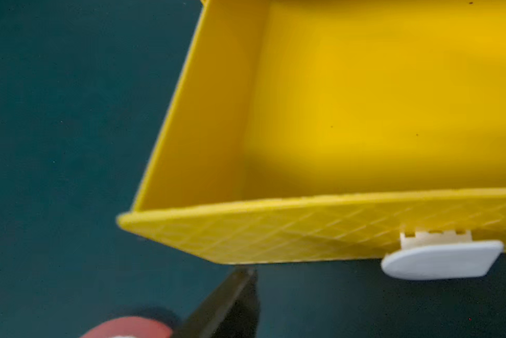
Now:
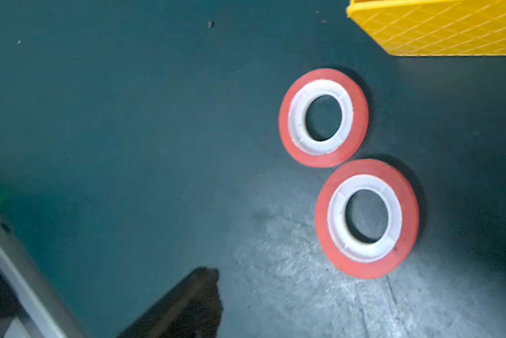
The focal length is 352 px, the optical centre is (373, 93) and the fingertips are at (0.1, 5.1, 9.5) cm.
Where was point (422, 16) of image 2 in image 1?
[230, 226]
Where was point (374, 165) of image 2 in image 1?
out of view
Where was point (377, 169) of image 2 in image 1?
out of view
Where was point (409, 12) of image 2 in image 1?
[209, 222]
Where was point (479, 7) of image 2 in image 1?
[299, 215]
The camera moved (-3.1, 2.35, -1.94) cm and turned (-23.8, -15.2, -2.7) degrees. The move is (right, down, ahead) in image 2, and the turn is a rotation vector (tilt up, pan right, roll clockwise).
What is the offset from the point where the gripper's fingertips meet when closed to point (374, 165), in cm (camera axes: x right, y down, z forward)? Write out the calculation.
In image 1: out of view, so can't triangulate
Depth by eye: about 18.5 cm
Right of the camera: about 0.0 cm
Down from the camera: about 3.5 cm
From the fingertips = (right, down, depth) - fingertips = (0.0, 3.5, 18.5) - (0.1, 5.1, 9.5) = (-0.1, -1.6, 9.0) cm
Would closing now pinch that exact spot? no
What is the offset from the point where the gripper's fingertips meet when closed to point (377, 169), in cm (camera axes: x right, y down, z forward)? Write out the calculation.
In image 1: out of view, so can't triangulate
Depth by eye: about 18.4 cm
Right of the camera: about 0.2 cm
Down from the camera: about 3.7 cm
From the fingertips = (right, down, depth) - fingertips = (0.2, 3.7, 18.4) - (0.1, 5.1, 9.5) = (0.1, -1.4, 8.9) cm
Would closing now pinch that exact spot? no
